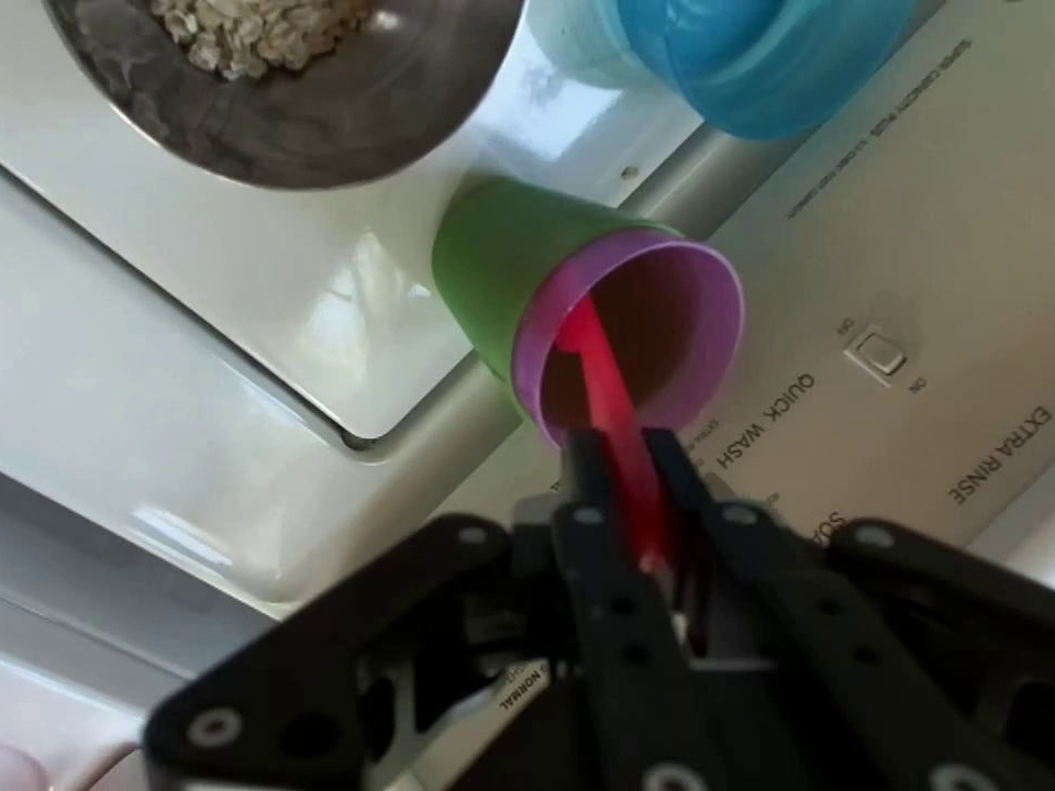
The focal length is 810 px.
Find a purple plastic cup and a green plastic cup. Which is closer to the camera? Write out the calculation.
Purple plastic cup: pixel (659, 281), depth ~ 27.8 cm
Green plastic cup: pixel (536, 248), depth ~ 24.7 cm
Depths: 24.7 < 27.8
Closer to the camera: green plastic cup
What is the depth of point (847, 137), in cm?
32.4
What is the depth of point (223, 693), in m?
0.088
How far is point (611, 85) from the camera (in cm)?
31.0
